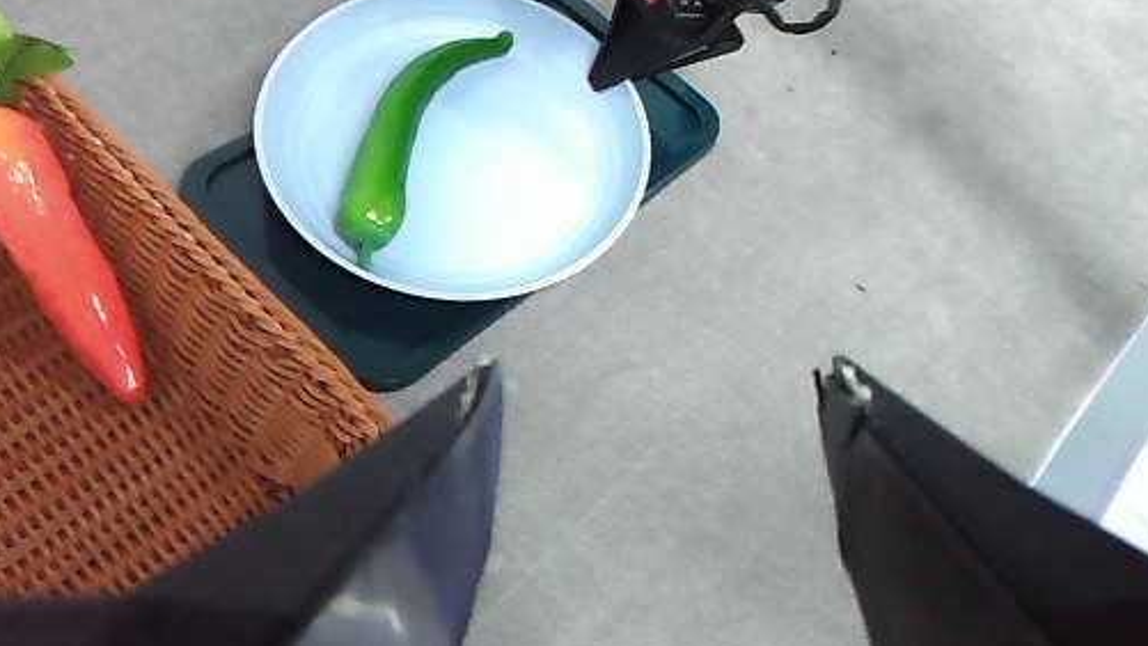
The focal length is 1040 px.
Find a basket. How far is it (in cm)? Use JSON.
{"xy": [56, 486], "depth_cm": 41.4}
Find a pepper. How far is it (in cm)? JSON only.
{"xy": [370, 211], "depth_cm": 50.9}
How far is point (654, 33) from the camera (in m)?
0.531
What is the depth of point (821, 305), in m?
0.567
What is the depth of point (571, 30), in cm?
62.0
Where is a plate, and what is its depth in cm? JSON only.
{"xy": [528, 161], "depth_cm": 58.0}
